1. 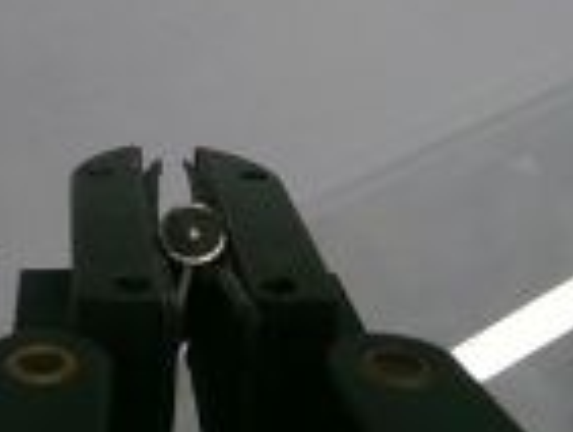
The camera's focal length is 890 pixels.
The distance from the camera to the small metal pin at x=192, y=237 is 9.2 cm.
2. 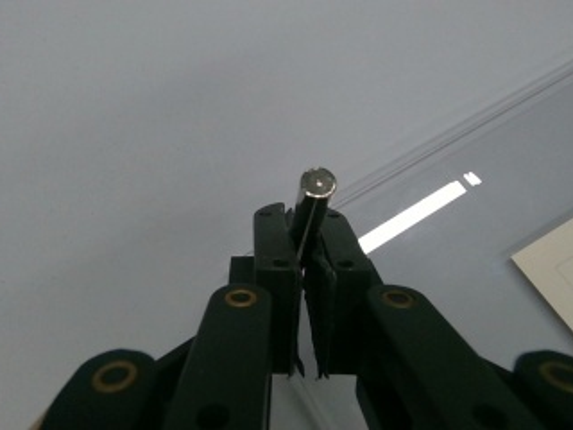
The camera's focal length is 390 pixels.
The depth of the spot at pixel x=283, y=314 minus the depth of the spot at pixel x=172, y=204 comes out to -5.7 cm.
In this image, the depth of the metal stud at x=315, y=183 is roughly 8.0 cm.
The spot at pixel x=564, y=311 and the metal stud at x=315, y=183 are 10.7 cm apart.
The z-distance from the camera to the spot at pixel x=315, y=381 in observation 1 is 8.1 cm.
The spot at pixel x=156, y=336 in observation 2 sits 12.0 cm from the camera.
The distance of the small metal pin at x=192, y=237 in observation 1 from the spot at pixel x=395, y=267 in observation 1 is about 7.6 cm.
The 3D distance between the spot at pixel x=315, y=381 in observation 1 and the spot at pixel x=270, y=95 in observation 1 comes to 9.0 cm.
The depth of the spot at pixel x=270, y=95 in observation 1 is 16.3 cm.
